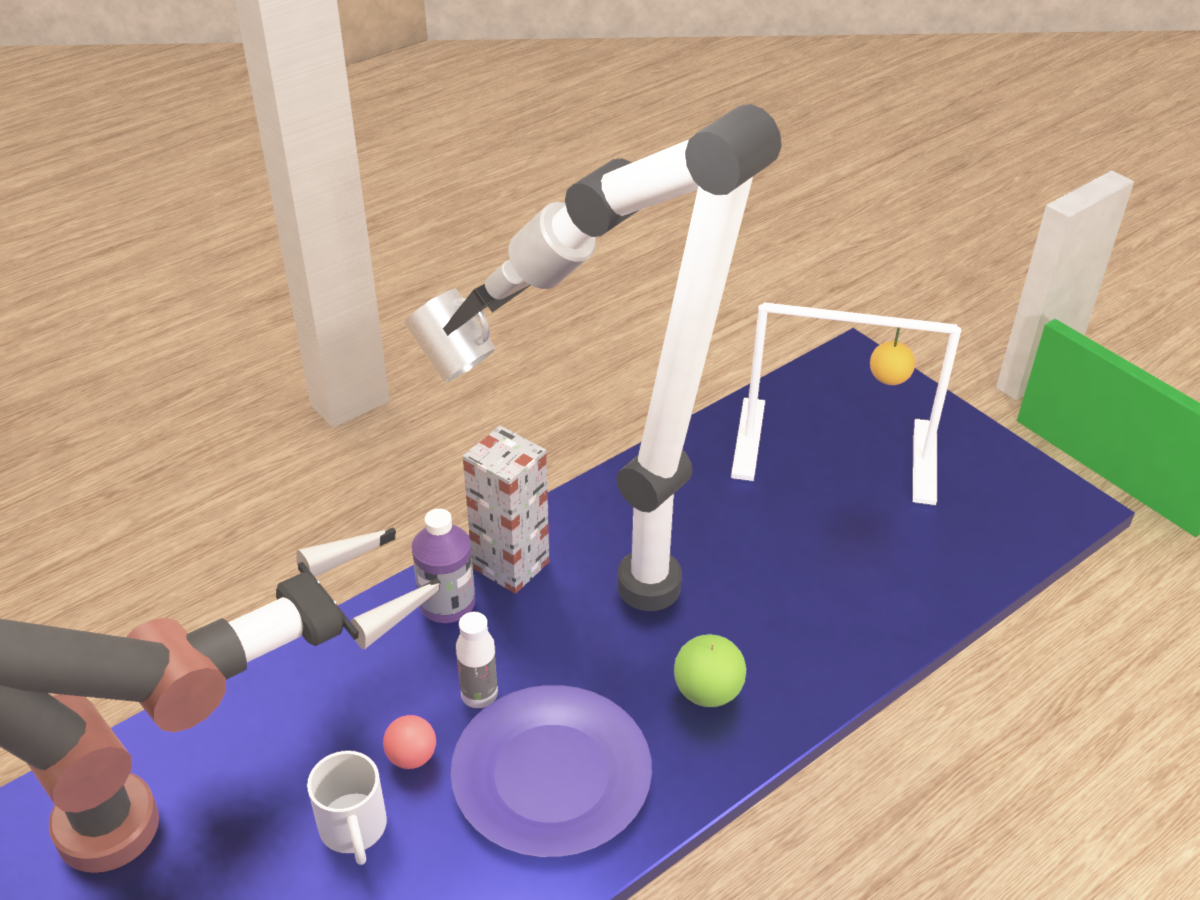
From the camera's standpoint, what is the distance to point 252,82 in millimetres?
2409

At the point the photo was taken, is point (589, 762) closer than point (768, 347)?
Yes

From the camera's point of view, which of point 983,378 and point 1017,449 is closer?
point 1017,449

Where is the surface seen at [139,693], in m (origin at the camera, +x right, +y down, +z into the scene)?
(-0.447, 0.236, 1.281)

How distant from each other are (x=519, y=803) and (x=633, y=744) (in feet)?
0.464

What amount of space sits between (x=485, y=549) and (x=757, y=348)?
1.452 ft

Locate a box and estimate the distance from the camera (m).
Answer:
[507, 508], 1.535 m

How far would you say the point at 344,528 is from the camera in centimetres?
267.0

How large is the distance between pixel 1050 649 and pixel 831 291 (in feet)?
3.795

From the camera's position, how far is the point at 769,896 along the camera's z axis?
2.085 m

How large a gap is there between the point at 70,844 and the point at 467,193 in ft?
8.288

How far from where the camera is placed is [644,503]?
1494 millimetres

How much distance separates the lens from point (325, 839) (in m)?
1.367

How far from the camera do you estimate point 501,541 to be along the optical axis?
62.35 inches

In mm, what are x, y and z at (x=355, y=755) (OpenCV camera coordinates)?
(-253, 317, 1368)

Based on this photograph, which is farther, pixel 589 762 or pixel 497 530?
pixel 497 530

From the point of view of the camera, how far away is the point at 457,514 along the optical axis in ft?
8.863

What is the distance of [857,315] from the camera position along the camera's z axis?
5.463 feet
